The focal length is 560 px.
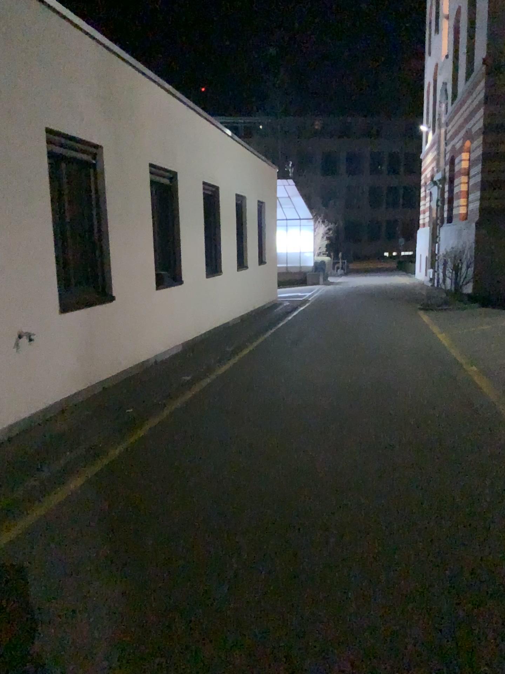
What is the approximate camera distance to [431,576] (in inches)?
105

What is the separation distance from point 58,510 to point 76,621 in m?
1.22

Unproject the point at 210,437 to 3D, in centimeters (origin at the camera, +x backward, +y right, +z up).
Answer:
(-489, -36, -94)

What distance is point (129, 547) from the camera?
306 cm

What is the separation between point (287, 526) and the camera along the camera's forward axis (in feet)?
10.6

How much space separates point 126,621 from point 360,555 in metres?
1.20

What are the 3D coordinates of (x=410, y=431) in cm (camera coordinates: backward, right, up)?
(-478, 136, -87)

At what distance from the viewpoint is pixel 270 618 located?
2393mm

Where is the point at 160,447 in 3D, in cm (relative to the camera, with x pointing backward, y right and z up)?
(-470, -76, -99)

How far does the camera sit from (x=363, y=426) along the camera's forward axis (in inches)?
197

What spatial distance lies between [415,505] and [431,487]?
12.8 inches

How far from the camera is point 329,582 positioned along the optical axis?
2.66 meters

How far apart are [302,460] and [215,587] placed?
1716mm

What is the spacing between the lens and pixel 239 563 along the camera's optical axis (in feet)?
9.36

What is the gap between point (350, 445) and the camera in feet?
14.9

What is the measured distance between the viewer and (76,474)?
4160 millimetres
